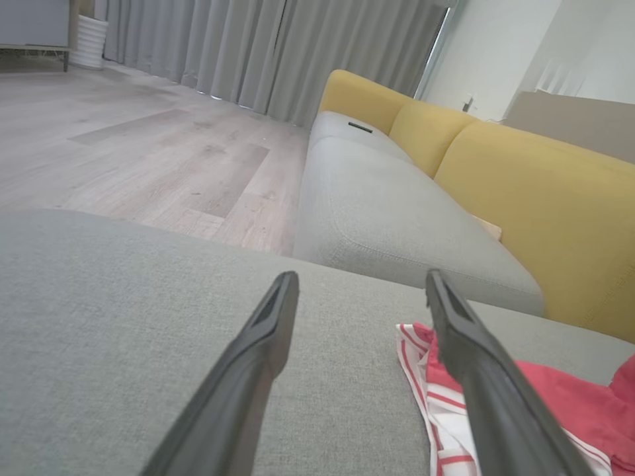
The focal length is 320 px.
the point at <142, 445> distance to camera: 0.6 feet
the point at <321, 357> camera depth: 0.9 feet
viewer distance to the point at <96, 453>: 0.6 feet
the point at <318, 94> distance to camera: 11.4 feet
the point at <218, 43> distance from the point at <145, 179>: 8.5 feet
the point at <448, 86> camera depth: 8.5 feet
